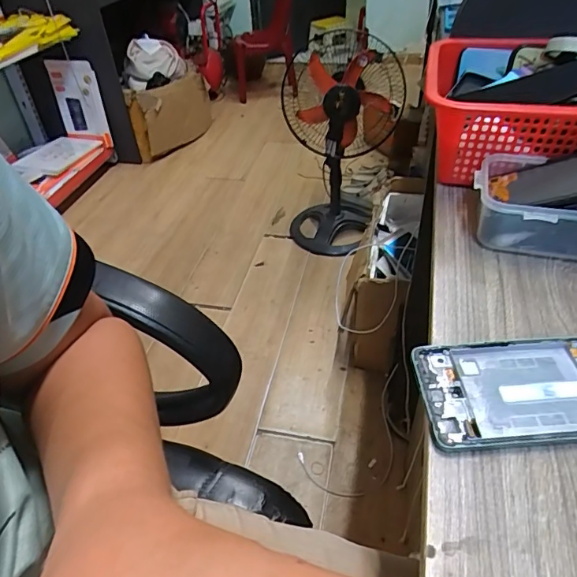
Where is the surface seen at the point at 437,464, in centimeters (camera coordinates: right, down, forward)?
(8.6, 10.1, 26.4)

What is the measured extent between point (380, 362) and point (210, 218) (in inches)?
37.97

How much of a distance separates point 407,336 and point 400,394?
0.559ft

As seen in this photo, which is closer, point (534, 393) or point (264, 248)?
point (534, 393)

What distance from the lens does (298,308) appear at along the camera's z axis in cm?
138.1

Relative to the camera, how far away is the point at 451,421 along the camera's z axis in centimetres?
27.9

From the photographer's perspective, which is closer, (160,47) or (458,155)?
(458,155)

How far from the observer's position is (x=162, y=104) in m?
2.048

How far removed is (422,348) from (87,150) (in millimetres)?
2158

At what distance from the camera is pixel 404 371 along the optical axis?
3.505 feet

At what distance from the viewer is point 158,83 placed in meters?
2.131

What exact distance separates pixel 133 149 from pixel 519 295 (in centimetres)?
202.0

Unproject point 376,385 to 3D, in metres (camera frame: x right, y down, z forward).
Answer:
(0.218, 0.241, 1.142)

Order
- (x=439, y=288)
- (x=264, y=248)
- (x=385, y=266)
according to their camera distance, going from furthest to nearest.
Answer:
(x=264, y=248) → (x=385, y=266) → (x=439, y=288)

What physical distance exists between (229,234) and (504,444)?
1504 mm

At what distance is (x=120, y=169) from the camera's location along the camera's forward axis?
2.110 meters

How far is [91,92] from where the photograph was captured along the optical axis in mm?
1931

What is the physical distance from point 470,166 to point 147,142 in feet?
6.270

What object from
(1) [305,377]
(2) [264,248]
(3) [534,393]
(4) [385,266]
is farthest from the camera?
(2) [264,248]

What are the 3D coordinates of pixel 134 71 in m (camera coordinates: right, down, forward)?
(-0.722, -1.017, 2.162)

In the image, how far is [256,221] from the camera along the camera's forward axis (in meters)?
1.744

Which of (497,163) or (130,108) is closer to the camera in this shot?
(497,163)

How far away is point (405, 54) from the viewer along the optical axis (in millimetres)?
2595
